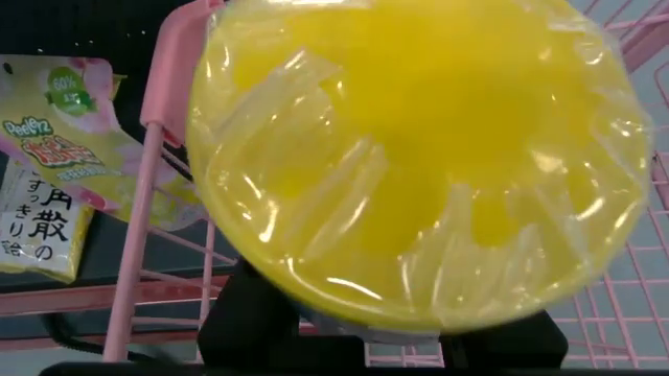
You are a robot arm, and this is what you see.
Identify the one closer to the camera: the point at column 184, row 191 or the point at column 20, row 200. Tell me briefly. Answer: Pretty sure it's the point at column 184, row 191.
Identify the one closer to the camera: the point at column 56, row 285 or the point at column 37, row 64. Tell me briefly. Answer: Pretty sure it's the point at column 37, row 64.
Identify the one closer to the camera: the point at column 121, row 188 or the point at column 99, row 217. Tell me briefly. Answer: Pretty sure it's the point at column 121, row 188.
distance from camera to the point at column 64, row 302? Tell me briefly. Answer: Estimated at 0.401 m.
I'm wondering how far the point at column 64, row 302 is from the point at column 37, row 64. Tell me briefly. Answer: Roughly 0.292 m.
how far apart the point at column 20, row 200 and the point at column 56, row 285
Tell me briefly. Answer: 0.111 m
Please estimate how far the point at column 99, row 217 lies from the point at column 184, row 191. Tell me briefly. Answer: Estimated: 0.154 m.
